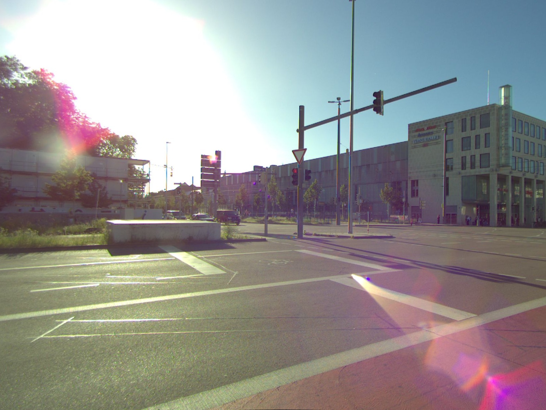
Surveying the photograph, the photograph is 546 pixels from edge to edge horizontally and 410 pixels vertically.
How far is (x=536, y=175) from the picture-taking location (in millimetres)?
67722

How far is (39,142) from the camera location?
47695 millimetres

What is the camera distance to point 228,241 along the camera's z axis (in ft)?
42.3

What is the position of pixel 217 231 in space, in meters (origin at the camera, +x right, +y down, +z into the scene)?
(-2.26, 1.04, 13.74)

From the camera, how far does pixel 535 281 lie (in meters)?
6.79

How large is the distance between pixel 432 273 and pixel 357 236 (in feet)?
29.2

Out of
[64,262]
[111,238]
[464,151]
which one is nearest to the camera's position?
[64,262]

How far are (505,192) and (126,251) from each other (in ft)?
230

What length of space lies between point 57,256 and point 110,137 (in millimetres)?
63158

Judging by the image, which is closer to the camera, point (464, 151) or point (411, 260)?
point (411, 260)

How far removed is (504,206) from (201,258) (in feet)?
227

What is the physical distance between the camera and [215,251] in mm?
10375

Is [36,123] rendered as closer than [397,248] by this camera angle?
No

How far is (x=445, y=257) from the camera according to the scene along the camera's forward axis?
33.0 feet

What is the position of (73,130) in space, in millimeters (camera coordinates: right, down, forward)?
(-29382, -10570, 50578)

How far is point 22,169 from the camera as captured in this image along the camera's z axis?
134ft

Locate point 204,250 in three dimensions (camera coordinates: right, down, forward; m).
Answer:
(-2.11, 1.34, 10.38)

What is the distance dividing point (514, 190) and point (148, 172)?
215ft

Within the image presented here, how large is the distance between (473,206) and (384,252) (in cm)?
6712

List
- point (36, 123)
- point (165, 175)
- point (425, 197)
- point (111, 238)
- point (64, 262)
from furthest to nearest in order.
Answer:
point (425, 197), point (36, 123), point (165, 175), point (111, 238), point (64, 262)

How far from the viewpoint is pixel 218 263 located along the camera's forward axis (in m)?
8.33

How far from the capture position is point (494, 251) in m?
11.6

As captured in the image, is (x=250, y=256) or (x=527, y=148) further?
(x=527, y=148)
